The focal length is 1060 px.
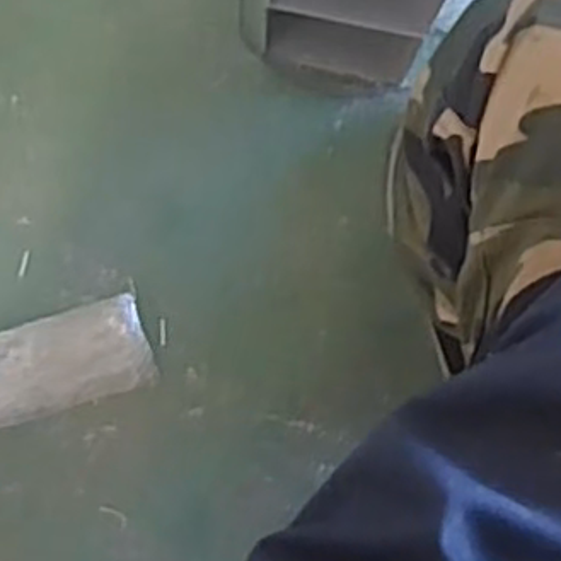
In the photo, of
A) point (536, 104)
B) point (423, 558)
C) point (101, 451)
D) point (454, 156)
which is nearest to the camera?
point (423, 558)

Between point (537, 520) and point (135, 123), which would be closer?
point (537, 520)

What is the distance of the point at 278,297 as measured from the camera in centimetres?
88.2

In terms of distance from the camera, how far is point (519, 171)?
44.2 centimetres

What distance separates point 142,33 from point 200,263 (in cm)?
19.4

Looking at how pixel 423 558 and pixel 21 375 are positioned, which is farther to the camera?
pixel 21 375

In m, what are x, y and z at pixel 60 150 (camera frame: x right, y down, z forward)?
(-0.181, -0.106, 0.873)

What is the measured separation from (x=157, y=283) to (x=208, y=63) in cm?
18.4

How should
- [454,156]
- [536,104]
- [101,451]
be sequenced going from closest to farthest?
1. [536,104]
2. [454,156]
3. [101,451]

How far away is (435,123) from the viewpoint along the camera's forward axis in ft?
1.577

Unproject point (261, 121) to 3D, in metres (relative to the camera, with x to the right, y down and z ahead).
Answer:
(-0.016, -0.129, 0.886)

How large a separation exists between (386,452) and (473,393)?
3.8 cm

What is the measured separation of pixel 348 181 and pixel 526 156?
453mm

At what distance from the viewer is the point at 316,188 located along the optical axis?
88.8 cm

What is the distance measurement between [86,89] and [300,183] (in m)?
0.192

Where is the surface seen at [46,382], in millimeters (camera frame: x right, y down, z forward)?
(-191, 83, 849)

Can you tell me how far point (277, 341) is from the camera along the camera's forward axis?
34.60 inches

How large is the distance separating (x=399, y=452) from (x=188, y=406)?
1.628ft

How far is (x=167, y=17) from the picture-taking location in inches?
34.83

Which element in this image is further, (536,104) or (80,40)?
(80,40)

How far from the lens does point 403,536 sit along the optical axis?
35.8 cm

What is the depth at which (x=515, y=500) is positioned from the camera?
376 millimetres

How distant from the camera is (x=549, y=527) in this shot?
14.20 inches
